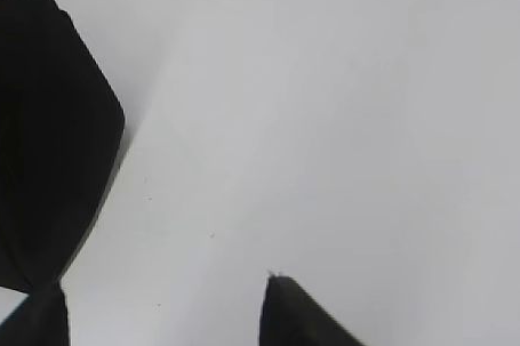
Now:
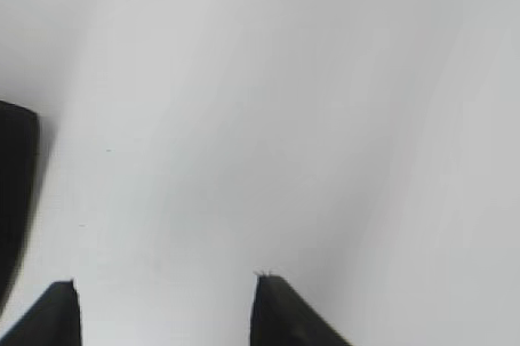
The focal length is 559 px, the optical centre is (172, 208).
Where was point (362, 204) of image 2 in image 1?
[372, 187]
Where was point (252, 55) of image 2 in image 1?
[279, 76]
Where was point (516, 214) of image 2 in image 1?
[498, 197]
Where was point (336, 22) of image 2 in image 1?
[343, 56]
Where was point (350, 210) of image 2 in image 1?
[362, 191]
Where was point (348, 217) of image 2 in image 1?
[360, 196]
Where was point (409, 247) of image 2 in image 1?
[413, 221]
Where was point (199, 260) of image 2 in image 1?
[237, 227]
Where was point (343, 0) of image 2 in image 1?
[347, 42]
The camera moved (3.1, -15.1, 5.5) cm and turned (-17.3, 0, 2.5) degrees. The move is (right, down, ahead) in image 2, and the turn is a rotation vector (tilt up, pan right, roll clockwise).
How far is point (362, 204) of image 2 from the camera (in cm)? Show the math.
Match in image 1: (372, 187)
Lens distortion: small
Corrected for the turn = (372, 187) rotated by (17.3, 0, -2.5) degrees = (379, 1)
Disparity in y = 1 - 204 = -203 px
Pixels from centre = 1 - 208 = -207 px
Depth = (focal length * move down - pixels from centre * move ahead) / disparity = (559 * (-15.1) - (-207) * 5.5) / (-203) = (-8440.9 - (-1138.5)) / (-203) = -7302.4 / (-203) = 36.0 cm
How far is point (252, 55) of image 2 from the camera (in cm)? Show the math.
Match in image 1: (279, 76)
Lens distortion: small
Corrected for the turn = (279, 76) rotated by (17.3, 0, -2.5) degrees = (282, -128)
Disparity in y = -128 - 55 = -183 px
Pixels from centre = -128 - 208 = -336 px
Depth = (focal length * move down - pixels from centre * move ahead) / disparity = (559 * (-15.1) - (-336) * 5.5) / (-183) = (-8440.9 - (-1848)) / (-183) = -6592.9 / (-183) = 36.0 cm
